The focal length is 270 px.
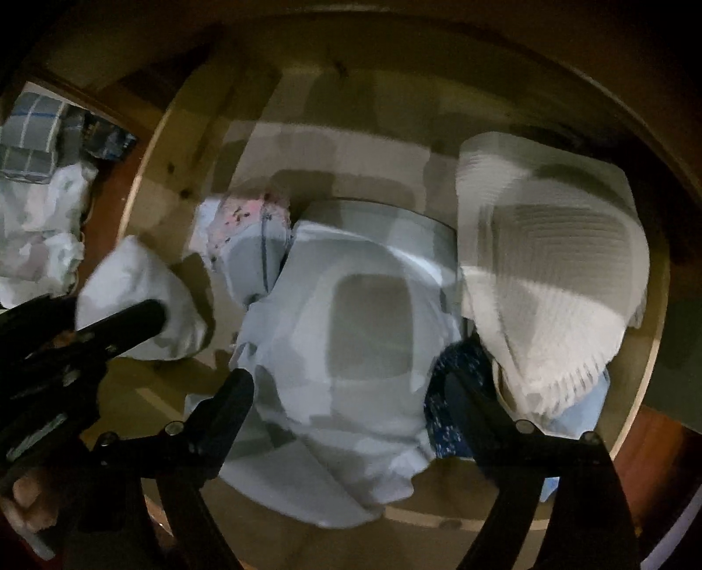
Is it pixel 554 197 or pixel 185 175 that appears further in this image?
pixel 185 175

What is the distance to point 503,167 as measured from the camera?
122 mm

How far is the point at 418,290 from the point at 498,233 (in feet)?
0.18

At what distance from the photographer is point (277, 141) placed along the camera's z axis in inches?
7.27

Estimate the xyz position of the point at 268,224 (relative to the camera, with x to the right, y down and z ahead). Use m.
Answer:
(-0.042, -0.038, 0.132)

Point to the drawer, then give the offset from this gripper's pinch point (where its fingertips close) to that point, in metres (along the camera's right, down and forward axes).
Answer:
(149, 184), offset (-0.142, -0.116, 0.011)

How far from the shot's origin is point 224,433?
7.6 centimetres

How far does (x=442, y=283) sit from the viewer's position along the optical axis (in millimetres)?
158

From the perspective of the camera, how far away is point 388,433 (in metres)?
0.12

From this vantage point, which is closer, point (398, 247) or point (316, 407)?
point (316, 407)

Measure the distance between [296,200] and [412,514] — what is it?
21.2 cm

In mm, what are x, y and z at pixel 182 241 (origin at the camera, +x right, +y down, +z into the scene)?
(-141, -47, 194)

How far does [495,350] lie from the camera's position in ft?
0.42

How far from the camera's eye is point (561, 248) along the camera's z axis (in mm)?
97

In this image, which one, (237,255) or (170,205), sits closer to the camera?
(237,255)

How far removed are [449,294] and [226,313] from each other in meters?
0.16

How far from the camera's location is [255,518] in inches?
3.37

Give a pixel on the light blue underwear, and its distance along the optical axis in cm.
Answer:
(351, 307), 12.5 cm

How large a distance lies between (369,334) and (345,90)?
194 millimetres
